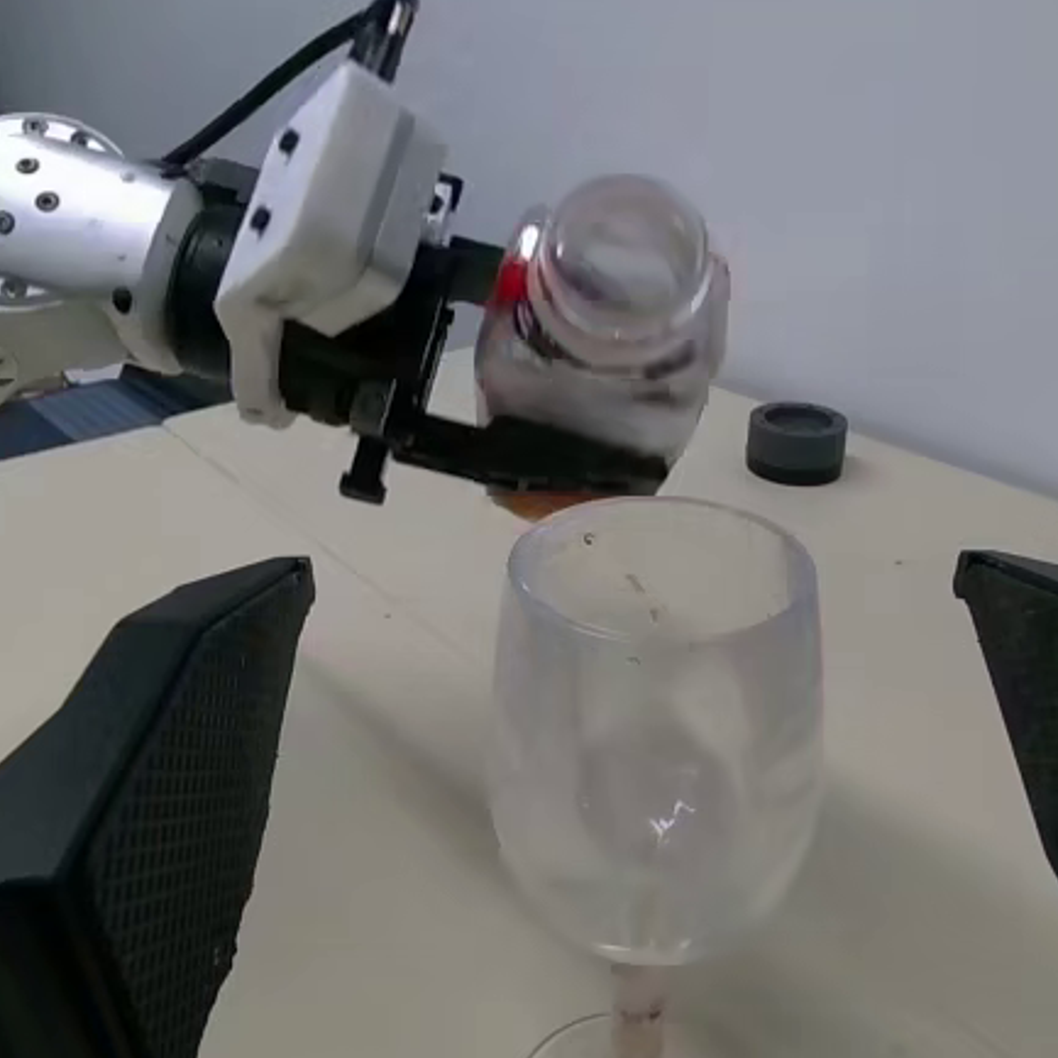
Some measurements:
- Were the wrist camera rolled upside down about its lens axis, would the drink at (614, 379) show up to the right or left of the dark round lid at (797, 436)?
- Right
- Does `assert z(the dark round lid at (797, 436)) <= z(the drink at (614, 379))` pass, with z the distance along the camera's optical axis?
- No
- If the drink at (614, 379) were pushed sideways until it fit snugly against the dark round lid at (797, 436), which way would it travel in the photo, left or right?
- Right
